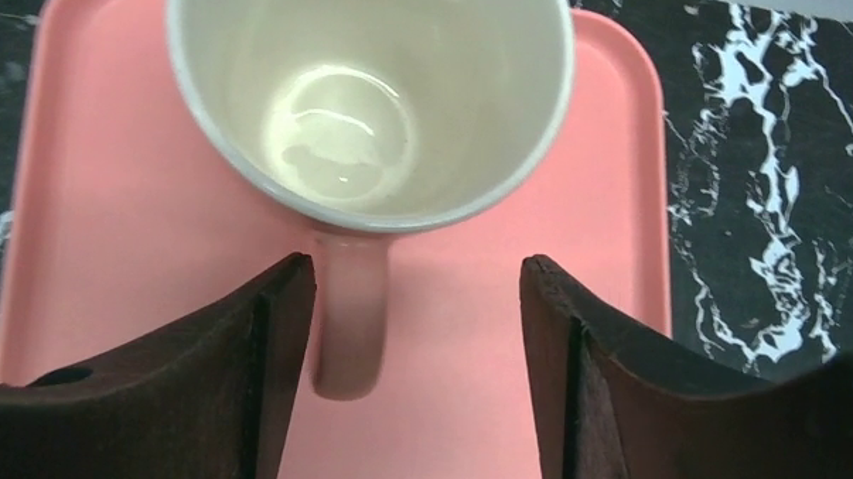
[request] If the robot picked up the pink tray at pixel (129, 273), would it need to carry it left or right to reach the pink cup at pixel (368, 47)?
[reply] right
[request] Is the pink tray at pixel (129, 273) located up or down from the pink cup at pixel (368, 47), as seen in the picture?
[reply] down
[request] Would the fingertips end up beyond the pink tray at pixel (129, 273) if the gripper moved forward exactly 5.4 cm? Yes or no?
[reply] yes
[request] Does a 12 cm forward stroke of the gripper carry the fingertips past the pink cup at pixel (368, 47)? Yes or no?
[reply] yes
